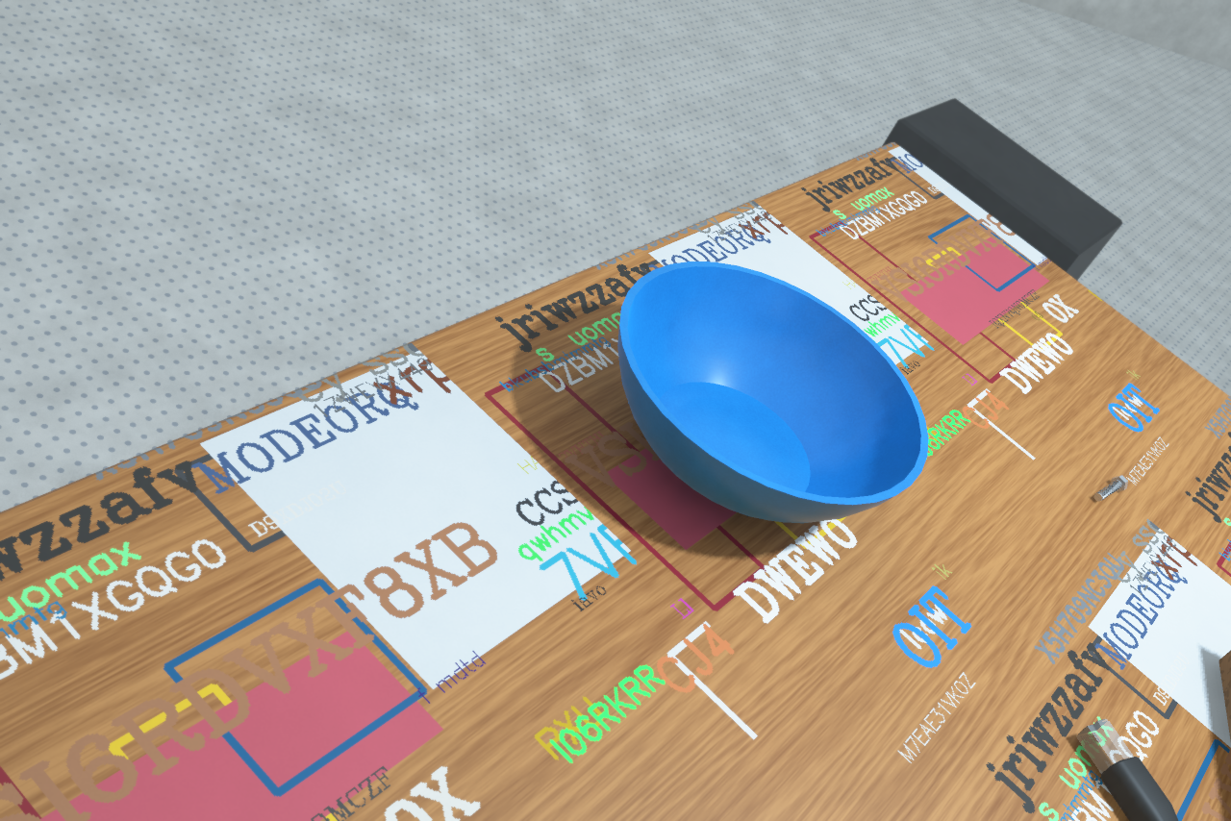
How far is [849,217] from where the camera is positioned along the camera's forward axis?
65.8 cm

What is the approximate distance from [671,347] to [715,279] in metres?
0.031

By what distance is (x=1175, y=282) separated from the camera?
232.8 cm

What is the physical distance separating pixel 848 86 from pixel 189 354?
1498 millimetres

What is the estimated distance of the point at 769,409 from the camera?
20.00 inches

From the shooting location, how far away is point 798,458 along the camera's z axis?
1.619 ft

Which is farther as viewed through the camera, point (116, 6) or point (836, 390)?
point (116, 6)

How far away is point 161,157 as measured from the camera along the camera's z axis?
4.841ft

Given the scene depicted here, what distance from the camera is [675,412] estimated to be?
0.484m

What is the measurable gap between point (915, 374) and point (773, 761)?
0.782ft

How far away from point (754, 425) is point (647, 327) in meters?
0.057

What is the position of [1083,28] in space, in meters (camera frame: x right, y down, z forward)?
(1.158, -0.946, 3.214)

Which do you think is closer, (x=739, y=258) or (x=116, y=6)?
(x=739, y=258)

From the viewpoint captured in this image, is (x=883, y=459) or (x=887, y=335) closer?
(x=883, y=459)

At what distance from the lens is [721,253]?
1.923 ft

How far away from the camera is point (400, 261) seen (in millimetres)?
1510

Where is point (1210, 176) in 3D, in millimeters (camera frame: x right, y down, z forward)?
(1282, -505, 2800)
